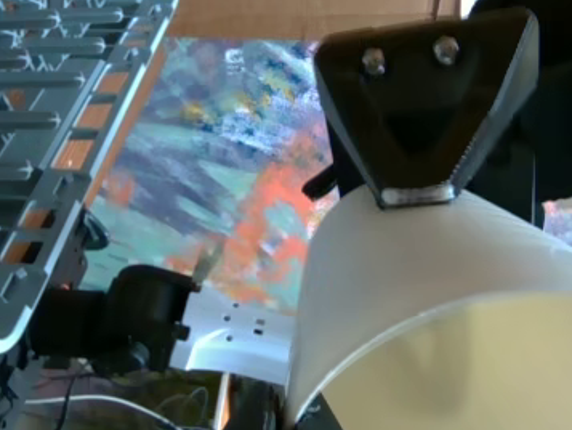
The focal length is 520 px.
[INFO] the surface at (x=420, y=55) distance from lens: 6 in
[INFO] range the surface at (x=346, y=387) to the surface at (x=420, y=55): 4 in
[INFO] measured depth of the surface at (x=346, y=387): 5 in
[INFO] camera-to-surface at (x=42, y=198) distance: 16 in
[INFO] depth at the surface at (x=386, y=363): 5 in
